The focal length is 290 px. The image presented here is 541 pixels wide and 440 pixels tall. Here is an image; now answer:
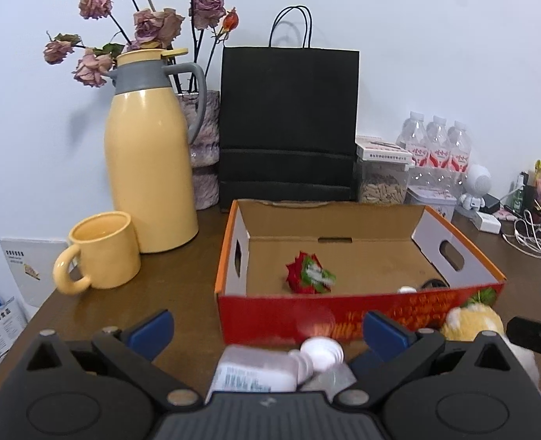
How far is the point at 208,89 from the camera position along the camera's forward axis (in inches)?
23.08

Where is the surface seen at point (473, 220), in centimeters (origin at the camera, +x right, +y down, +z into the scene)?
(48.5, -0.8, 57.5)

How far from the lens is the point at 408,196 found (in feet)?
1.891

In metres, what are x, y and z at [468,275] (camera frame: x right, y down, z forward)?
(0.268, 0.069, 0.321)

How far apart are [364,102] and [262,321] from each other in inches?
21.05

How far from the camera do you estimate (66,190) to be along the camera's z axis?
27.15 inches

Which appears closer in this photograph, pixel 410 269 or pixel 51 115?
pixel 410 269

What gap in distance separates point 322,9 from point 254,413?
2.246 ft

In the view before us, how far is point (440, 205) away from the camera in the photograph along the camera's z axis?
1.743ft

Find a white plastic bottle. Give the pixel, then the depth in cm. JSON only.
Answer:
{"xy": [268, 370], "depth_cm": 19.8}

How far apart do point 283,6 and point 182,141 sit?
15.52 inches

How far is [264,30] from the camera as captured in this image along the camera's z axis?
530 mm

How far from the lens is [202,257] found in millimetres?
426

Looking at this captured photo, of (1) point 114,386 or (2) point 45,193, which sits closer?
(1) point 114,386

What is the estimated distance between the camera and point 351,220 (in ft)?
1.513

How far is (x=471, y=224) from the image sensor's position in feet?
1.856

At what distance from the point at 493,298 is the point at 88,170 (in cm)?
88.6

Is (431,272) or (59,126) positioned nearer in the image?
(431,272)

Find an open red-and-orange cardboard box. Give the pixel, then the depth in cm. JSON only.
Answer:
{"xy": [347, 310], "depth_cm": 24.8}
